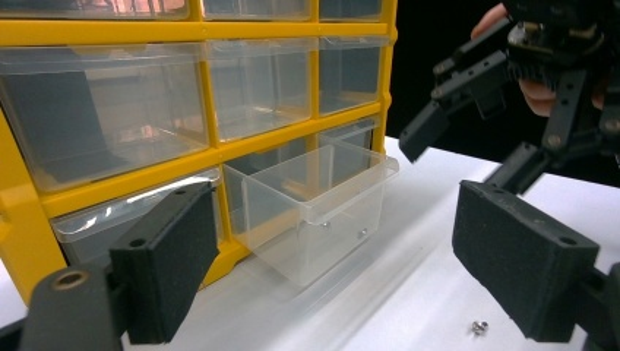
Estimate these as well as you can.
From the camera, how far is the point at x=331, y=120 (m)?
The depth is 0.352 m.
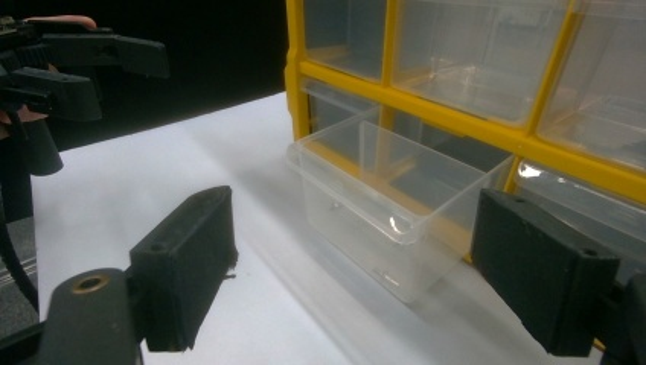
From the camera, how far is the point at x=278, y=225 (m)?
The depth is 0.324 m.
